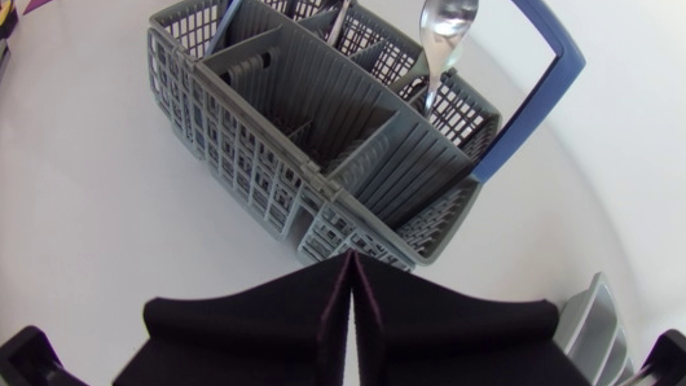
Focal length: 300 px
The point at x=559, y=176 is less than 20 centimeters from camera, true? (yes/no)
No
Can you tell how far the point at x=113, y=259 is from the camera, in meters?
I'd estimate 0.170 meters.
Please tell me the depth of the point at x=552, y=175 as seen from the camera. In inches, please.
The depth is 15.8 inches.
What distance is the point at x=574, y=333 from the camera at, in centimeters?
The camera is 20.1 centimeters from the point at x=574, y=333.
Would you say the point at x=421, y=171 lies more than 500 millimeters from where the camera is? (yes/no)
No
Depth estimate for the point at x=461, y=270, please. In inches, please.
Looks like 10.3 inches.
